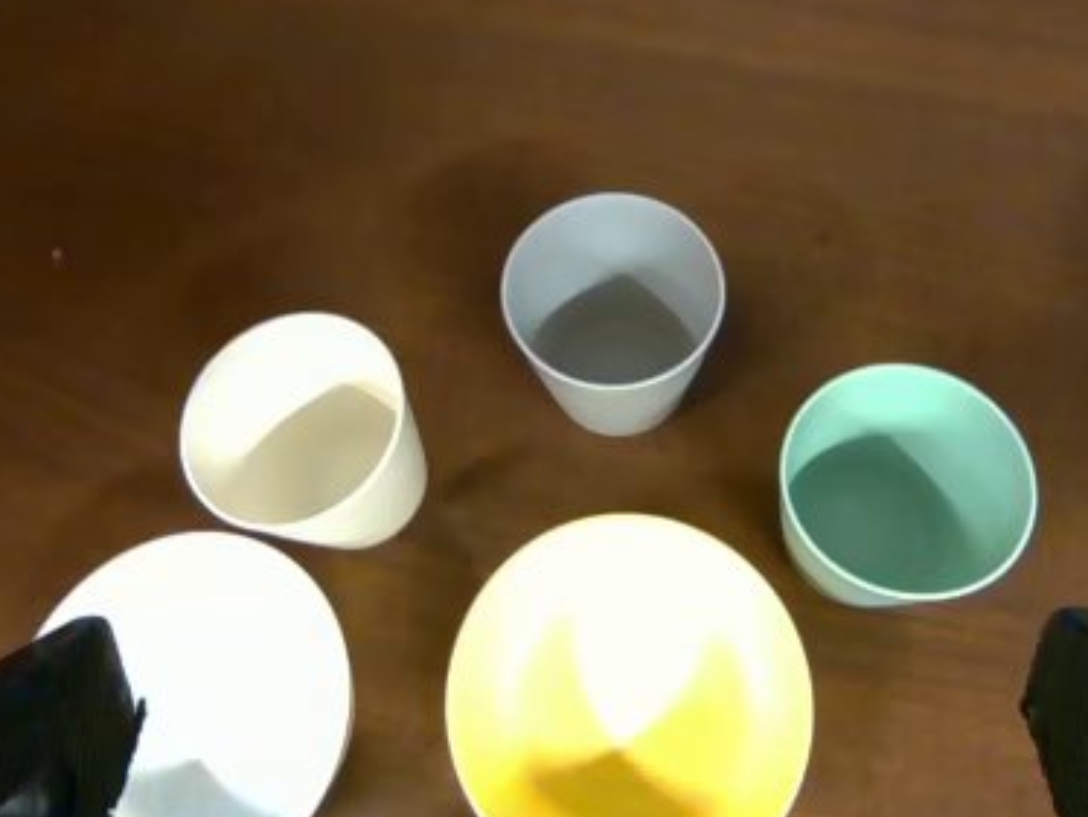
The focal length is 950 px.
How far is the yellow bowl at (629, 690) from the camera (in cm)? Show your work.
Actual size ≈ 12.1 cm
Opposite edges: (448, 684), (809, 680)
Size in pixels = √((809 - 448)² + (684 - 680)²) = 361 px
Distance from the camera = focal length · actual size / size in pixels = 950 · 12.1 / 361 = 31.8 cm
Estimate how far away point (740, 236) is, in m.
0.43
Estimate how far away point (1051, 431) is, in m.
0.39
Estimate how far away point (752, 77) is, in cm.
47.1
